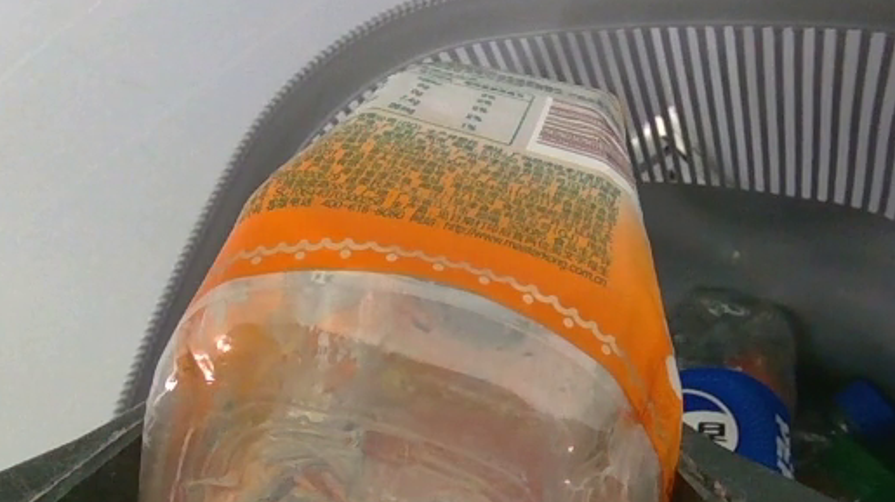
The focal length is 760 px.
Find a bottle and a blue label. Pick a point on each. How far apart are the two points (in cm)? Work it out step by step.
Bottle: at (414, 412), depth ≈ 9.7 cm
Blue label: at (737, 412), depth ≈ 28.7 cm
Gap in the image plane ≈ 12.1 cm
Depth gap = 28.7 − 9.7 = 19.0 cm
Total distance = √(gap in the image plane² + depth gap²) = √(12.1² + 19.0²) = 22.5 cm
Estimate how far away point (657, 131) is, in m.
0.272
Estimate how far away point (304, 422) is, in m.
0.099
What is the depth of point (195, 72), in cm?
38.4
